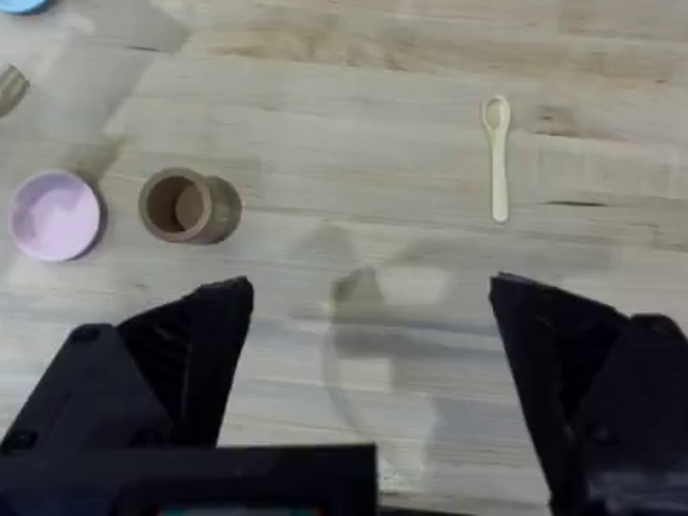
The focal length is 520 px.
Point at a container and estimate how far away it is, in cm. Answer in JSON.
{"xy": [188, 205], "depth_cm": 44.2}
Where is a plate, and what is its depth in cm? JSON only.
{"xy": [53, 215], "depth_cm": 45.7}
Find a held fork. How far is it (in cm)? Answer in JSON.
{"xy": [0, 93], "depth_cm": 37.3}
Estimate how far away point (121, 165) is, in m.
0.463
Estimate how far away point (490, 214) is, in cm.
46.1
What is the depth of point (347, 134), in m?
0.464
